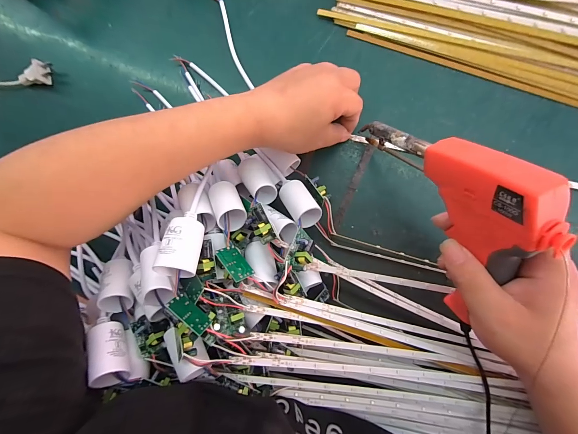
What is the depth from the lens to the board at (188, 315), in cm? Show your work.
Opposite edges: (172, 299), (207, 329)
Physical size parallel to the image plane ~ 3.5 cm
Apparent size = sqrt((207 - 172)**2 + (329 - 299)**2) = 46 px
Focal length ~ 280 px
Depth = focal length * physical size / apparent size = 280 * 3.5 / 46 = 21.3 cm
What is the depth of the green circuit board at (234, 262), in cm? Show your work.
Opposite edges: (223, 248), (245, 279)
Physical size parallel to the image plane ~ 3.2 cm
Apparent size = sqrt((245 - 223)**2 + (279 - 248)**2) = 38 px
Depth = focal length * physical size / apparent size = 280 * 3.2 / 38 = 23.6 cm
